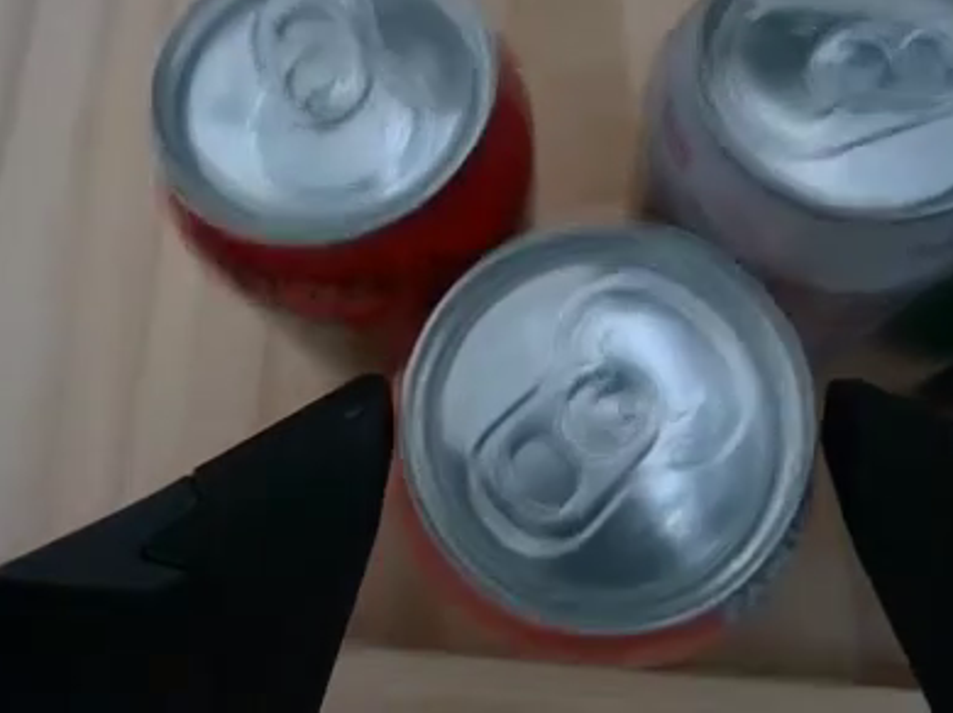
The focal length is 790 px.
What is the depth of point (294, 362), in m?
0.24
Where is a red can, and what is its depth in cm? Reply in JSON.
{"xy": [599, 443], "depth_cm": 10.5}
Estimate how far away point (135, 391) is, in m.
0.23
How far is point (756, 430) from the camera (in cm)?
10.5
